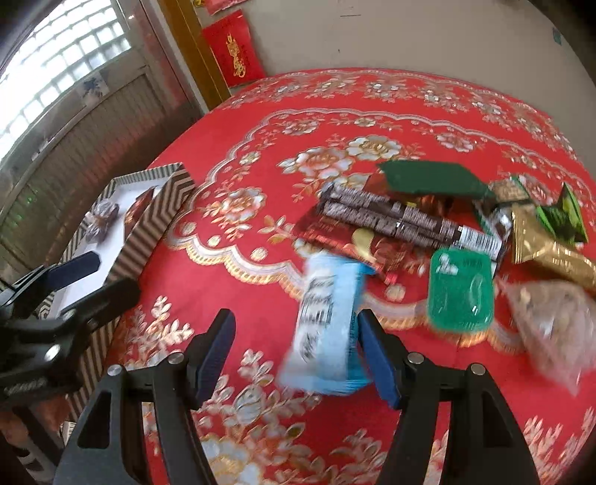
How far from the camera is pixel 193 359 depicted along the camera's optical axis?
2.91 inches

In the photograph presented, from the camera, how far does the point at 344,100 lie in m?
0.31

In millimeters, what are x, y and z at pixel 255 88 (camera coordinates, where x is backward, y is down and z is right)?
(-471, -413, -101)

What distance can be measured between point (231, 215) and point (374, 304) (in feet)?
0.49

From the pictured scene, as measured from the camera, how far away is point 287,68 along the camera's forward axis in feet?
1.66

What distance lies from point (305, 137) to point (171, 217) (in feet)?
0.61

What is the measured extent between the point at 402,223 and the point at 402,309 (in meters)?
0.06

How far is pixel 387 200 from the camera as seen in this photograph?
14.5cm

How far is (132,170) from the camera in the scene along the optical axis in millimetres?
496

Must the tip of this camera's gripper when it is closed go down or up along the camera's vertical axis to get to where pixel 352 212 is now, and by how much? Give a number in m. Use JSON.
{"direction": "up", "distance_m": 0.064}

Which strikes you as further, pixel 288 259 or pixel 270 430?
pixel 288 259

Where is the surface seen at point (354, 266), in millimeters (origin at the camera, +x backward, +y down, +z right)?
(-128, 8, 34)

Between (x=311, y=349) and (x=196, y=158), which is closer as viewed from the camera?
(x=311, y=349)

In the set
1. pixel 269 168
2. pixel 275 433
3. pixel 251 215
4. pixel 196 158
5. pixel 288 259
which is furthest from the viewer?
pixel 196 158

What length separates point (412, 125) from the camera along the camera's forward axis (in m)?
0.23

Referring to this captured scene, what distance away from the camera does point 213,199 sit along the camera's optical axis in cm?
23.3

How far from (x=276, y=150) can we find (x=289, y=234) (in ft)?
0.43

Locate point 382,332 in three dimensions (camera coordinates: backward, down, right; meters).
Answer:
(-0.093, 0.036, 0.039)

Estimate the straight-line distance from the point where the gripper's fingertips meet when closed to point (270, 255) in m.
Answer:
0.06

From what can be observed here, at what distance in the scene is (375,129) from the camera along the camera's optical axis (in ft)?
0.79

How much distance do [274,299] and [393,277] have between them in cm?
8.0

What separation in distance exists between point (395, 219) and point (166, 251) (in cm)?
21.0

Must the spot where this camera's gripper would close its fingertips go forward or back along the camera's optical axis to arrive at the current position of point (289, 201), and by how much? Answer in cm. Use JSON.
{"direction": "forward", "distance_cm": 7.2}

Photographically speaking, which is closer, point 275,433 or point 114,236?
point 275,433

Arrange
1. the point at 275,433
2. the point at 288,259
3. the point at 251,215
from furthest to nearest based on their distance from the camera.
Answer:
the point at 251,215, the point at 288,259, the point at 275,433

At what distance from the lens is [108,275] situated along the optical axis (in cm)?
16.1

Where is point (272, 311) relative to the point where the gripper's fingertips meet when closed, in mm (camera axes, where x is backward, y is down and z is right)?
(-20, 3, -16)
